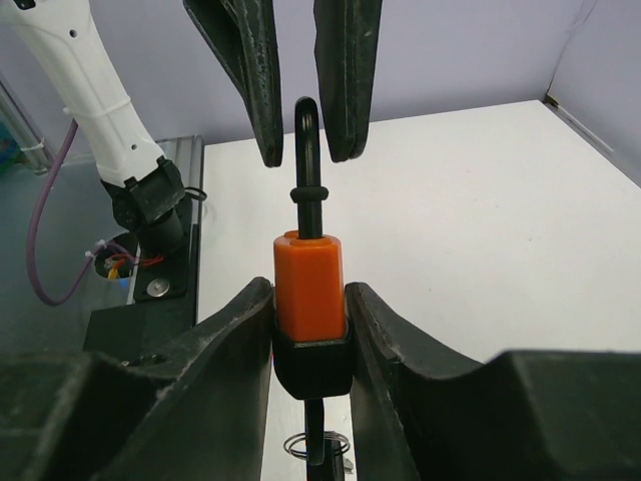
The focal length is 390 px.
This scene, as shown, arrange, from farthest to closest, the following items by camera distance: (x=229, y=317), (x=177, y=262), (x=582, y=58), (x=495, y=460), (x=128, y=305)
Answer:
1. (x=582, y=58)
2. (x=177, y=262)
3. (x=128, y=305)
4. (x=229, y=317)
5. (x=495, y=460)

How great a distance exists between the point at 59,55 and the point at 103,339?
319 millimetres

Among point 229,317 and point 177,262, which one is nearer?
point 229,317

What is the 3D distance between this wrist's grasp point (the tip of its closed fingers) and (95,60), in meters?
0.369

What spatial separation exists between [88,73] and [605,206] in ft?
2.339

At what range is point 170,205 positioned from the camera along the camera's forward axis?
509 mm

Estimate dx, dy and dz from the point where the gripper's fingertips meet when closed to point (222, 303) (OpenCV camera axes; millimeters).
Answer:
(-122, 67, 366)

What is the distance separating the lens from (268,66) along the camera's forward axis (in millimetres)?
99

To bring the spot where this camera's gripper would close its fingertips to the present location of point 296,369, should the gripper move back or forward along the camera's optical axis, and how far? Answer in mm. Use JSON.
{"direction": "back", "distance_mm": 42}

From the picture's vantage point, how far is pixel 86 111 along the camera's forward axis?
1.304ft

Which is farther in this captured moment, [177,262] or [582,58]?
[582,58]

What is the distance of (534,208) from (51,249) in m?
0.745

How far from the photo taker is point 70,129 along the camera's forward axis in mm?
454

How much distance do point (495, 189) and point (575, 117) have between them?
1.055 feet

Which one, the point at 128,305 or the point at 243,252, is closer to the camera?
the point at 128,305

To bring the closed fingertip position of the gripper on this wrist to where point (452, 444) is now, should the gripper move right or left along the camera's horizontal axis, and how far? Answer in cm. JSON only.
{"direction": "right", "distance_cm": 2.0}

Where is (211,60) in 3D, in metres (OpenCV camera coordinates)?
(-0.189, -0.314, 0.695)

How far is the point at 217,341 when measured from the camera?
0.081 meters

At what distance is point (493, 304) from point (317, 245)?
453 mm

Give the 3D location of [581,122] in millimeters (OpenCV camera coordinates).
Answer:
(526, -229, 776)

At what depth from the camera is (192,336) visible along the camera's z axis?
8.8cm

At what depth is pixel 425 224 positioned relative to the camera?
23.39 inches

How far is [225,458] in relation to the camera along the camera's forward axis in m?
0.077

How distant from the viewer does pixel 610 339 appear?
1.485 ft

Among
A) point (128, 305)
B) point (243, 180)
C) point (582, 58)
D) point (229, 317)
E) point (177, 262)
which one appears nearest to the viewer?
point (229, 317)

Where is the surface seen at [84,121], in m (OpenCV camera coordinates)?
(-0.244, -0.121, 0.407)

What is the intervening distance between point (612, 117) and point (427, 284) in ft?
1.690
